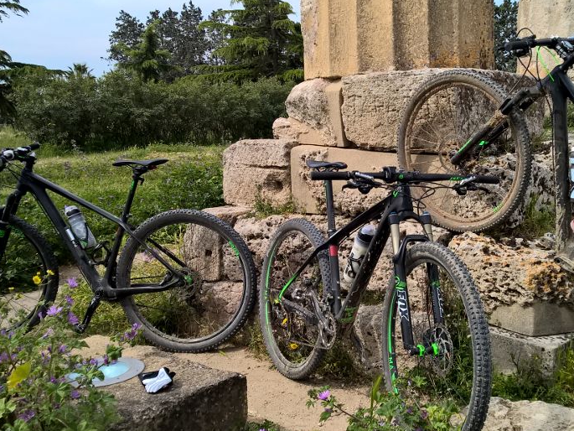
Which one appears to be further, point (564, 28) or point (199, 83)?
point (199, 83)

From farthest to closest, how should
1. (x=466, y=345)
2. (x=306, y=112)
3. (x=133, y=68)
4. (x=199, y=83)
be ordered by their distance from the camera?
(x=133, y=68), (x=199, y=83), (x=306, y=112), (x=466, y=345)

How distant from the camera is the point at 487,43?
3708mm

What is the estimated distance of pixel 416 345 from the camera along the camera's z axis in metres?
2.53

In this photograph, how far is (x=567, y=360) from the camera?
9.13 ft

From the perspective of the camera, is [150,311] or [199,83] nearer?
[150,311]

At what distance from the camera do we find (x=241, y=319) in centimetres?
385

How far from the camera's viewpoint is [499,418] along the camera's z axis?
7.64 feet

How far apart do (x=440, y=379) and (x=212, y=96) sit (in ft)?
61.4

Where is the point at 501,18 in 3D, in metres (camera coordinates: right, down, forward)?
(9.87, -9.10, 27.43)

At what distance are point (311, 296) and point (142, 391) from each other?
1019mm

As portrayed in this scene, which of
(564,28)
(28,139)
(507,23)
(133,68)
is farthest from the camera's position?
(133,68)

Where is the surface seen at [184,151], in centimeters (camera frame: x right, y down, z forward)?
(-247, -159, 1564)

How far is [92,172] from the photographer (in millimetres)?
11505

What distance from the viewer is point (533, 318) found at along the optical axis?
2.84 metres

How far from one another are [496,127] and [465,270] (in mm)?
1018

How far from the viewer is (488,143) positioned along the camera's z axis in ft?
10.3

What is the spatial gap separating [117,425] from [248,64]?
29.3m

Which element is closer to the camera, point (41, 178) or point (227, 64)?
point (41, 178)

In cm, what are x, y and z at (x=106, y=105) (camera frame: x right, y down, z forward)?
(-499, -310, 1802)

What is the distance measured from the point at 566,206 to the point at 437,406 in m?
1.24

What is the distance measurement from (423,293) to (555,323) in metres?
0.66

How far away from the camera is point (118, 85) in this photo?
18673mm
